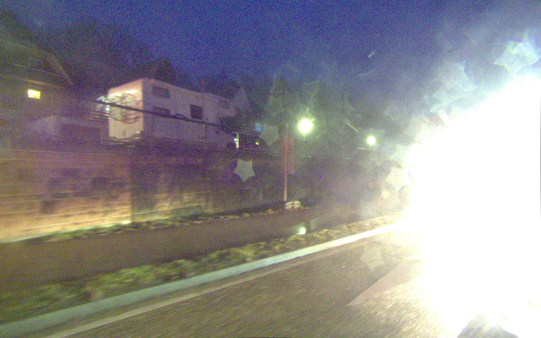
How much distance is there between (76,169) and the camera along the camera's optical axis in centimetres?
596

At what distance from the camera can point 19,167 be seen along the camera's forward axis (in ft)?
16.8

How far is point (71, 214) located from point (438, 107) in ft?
74.2

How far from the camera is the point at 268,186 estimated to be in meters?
12.6

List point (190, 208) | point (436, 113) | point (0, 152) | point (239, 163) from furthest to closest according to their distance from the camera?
point (436, 113) → point (239, 163) → point (190, 208) → point (0, 152)

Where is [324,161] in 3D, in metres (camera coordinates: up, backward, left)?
(0.29, -19.31, -3.98)

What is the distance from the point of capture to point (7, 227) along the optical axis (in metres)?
4.94

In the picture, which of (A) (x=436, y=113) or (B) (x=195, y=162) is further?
(A) (x=436, y=113)

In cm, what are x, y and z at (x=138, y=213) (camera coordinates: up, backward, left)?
(-118, -712, 326)

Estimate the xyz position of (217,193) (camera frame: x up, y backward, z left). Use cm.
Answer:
(-93, -969, 171)

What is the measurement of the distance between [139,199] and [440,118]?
21.0 metres

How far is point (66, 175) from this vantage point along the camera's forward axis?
579 cm

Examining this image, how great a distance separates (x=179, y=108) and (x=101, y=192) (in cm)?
570

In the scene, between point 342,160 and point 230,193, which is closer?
point 230,193

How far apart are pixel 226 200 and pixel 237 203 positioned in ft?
2.00

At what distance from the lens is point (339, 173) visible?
853 inches

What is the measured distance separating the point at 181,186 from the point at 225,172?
211 cm

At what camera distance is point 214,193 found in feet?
31.3

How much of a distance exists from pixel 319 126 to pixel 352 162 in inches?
1434

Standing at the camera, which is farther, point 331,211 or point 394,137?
point 394,137

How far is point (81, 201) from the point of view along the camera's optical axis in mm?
5988

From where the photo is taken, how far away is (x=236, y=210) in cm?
1028

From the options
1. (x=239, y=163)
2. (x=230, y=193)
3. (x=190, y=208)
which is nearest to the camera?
(x=190, y=208)
